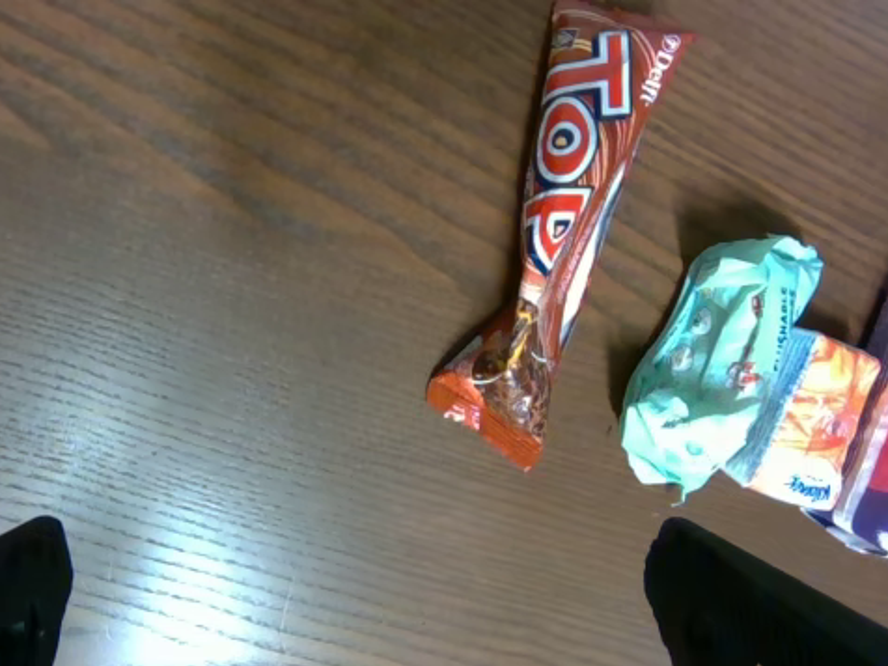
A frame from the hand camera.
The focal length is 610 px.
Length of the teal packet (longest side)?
At its longest, the teal packet measures roughly 11.0 centimetres.

